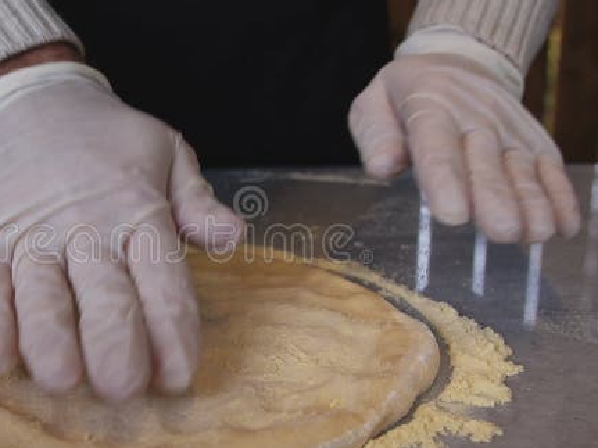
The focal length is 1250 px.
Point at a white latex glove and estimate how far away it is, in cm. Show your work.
Position in the image: (83, 201)
Opposite edges: (36, 65), (125, 395)
Size in pixels = √((125 - 36)² + (395 - 65)²) = 342 px
Real size ≈ 19.1 cm
Distance = focal length × real size / size in pixels = 1250 × 19.1 / 342 = 69.8 cm
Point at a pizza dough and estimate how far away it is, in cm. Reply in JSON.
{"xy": [237, 398], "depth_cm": 64.9}
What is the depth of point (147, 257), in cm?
67.3
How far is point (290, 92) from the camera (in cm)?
106.3
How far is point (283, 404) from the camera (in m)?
0.645
